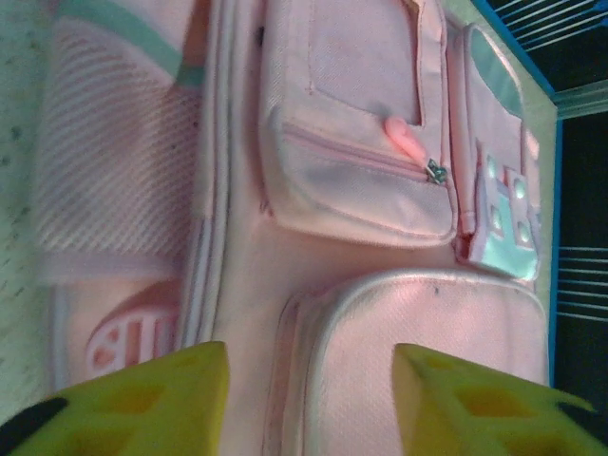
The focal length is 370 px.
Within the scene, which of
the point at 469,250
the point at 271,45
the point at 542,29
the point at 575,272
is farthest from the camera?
the point at 575,272

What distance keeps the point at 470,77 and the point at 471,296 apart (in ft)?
0.444

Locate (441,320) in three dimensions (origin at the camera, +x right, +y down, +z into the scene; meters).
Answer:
(0.065, 0.044, 0.175)

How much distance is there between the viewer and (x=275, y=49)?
0.136 meters

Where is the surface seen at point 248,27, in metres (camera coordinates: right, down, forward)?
(-0.020, -0.073, 0.134)

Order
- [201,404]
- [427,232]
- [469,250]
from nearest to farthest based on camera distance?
1. [201,404]
2. [427,232]
3. [469,250]

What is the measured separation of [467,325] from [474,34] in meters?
0.184

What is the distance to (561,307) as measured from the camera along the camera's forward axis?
602 mm

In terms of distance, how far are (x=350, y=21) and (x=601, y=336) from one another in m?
0.645

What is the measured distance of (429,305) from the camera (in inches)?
6.71

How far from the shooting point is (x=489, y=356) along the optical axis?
0.201m

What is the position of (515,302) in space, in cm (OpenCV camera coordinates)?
(12.9, 4.6, 22.4)

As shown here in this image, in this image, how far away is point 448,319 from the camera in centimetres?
17.9

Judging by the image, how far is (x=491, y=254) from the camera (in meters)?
0.228

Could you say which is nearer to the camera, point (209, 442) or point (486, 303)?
point (209, 442)

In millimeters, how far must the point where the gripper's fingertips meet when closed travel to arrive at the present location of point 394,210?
91

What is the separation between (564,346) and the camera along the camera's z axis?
0.593 metres

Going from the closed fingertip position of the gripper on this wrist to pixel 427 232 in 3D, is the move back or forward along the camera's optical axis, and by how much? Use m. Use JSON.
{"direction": "forward", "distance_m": 0.086}

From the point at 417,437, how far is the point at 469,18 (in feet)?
1.496

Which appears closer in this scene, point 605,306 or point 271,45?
point 271,45

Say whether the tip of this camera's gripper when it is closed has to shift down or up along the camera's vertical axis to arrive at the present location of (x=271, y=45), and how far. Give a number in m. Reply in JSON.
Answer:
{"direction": "up", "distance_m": 0.101}

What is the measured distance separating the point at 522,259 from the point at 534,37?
41.6cm

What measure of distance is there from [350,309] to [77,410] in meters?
0.095

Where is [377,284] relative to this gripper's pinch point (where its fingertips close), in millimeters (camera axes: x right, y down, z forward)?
(28, -12, 54)

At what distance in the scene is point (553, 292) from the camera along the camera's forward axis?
0.592m

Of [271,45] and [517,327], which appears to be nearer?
[271,45]

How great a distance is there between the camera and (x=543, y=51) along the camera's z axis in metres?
0.536
